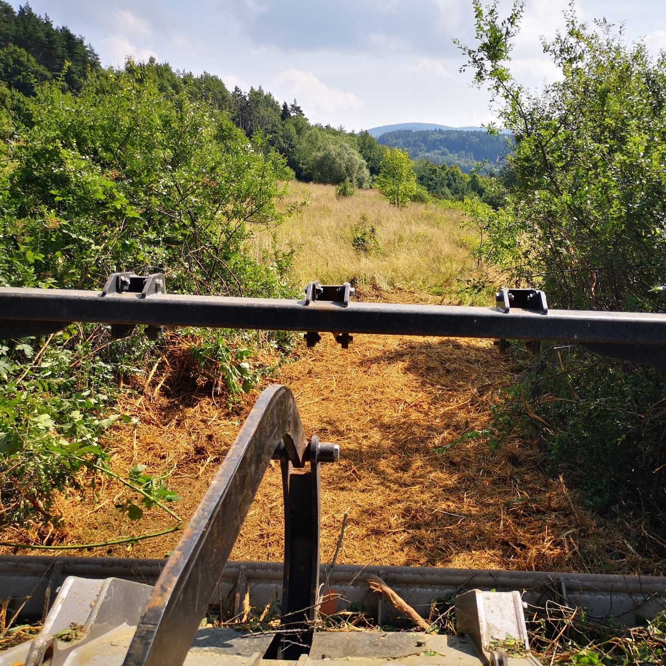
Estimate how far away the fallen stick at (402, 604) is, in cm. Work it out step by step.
Opposite edges: (369, 577), (428, 631)
Physical size ≈ 31.5 cm
Apparent size = √((428 - 369)² + (631 - 577)²) = 80 px
Focal length ≈ 530 px
Distance = focal length · physical size / apparent size = 530 · 31.5 / 80 = 208.7 cm
